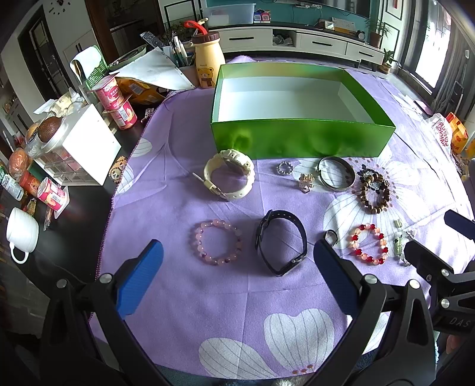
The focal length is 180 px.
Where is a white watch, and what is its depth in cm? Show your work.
Position in the image: (236, 160)
Endpoints: (211, 191), (247, 156)
Apparent size = √((247 - 211)² + (191 - 156)²) = 50 px
True size ≈ 6.1 cm
Distance from the camera = focal length · true size / apparent size = 180 · 6.1 / 50 = 22.0 cm
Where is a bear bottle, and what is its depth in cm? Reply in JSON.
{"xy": [210, 58], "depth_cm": 32.5}
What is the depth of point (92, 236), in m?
0.218
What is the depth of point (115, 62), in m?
0.351
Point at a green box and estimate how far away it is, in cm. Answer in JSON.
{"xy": [272, 109], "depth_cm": 32.1}
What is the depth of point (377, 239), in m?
0.182
